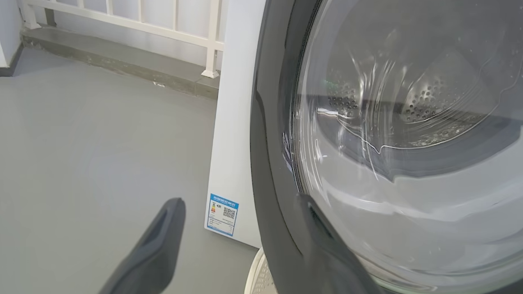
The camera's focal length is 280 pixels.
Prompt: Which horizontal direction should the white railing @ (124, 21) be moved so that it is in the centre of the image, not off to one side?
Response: right

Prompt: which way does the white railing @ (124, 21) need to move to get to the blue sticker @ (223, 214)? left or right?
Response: right

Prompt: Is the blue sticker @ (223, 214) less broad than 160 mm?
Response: yes

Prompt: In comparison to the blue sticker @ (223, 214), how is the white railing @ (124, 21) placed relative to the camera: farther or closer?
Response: farther

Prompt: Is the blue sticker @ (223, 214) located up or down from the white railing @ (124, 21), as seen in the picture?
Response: down

